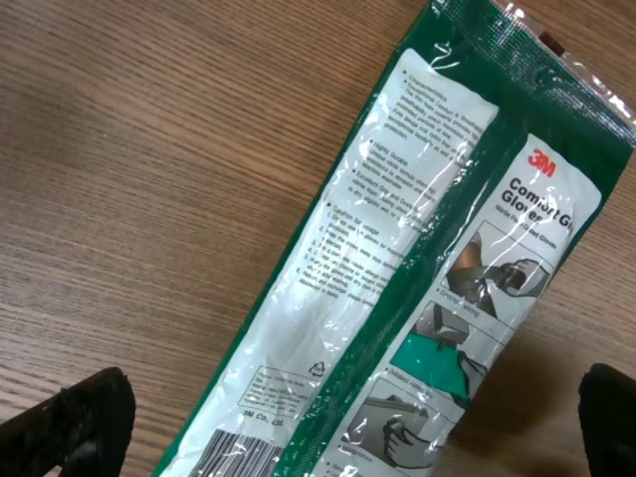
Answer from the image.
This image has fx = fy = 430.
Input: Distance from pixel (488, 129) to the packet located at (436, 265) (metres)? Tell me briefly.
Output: As the crow flies, the packet located at (436, 265) to pixel (488, 129) is 0.069 m.
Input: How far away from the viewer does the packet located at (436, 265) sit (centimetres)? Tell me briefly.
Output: The packet located at (436, 265) has a depth from the camera of 20.5 cm.
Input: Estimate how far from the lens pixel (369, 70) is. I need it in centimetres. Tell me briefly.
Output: From the lens, pixel (369, 70) is about 19.8 cm away.
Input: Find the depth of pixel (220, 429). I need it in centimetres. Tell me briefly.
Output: The distance from the camera to pixel (220, 429) is 20.7 cm.
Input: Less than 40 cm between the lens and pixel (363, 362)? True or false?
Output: True.
